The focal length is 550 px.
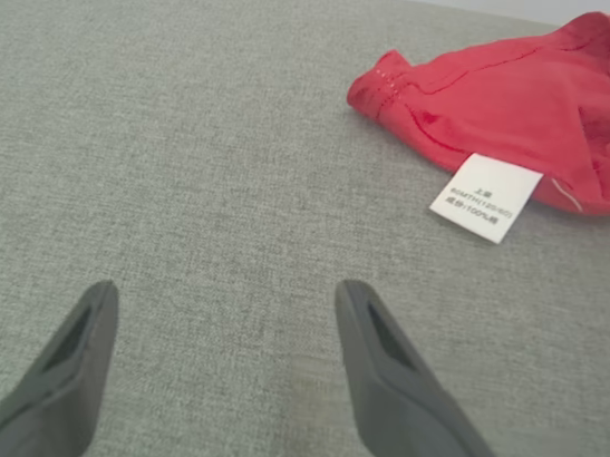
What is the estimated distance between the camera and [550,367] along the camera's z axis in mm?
170

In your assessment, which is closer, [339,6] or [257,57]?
[257,57]

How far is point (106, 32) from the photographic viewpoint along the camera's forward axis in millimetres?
279

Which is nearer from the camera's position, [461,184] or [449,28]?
[461,184]

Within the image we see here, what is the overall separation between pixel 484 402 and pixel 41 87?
21.5cm

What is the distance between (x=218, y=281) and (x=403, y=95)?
4.42 inches

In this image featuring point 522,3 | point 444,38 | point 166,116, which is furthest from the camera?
point 522,3

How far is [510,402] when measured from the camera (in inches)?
6.26

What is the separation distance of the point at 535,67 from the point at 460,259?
113 millimetres

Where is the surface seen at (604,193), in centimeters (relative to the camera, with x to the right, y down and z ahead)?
(10.8, -1.2, 21.3)

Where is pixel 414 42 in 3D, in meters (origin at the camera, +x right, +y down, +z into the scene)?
(0.059, -0.102, 0.322)

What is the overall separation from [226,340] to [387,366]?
8.1cm

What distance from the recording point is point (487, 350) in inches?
6.68

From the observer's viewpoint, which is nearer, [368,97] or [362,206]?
[362,206]

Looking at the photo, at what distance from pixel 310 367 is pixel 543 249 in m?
0.101

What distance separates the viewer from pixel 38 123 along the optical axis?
0.212 meters

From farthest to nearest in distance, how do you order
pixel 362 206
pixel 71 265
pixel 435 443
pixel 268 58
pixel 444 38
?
pixel 444 38, pixel 268 58, pixel 362 206, pixel 71 265, pixel 435 443

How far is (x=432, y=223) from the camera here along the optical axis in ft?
0.668

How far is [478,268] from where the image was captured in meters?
0.192

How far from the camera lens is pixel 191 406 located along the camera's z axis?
5.55 inches

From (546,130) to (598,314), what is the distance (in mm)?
72

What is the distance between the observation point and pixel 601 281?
19.8 cm

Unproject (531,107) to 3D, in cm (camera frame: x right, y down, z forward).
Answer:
(8.6, -4.6, 22.7)
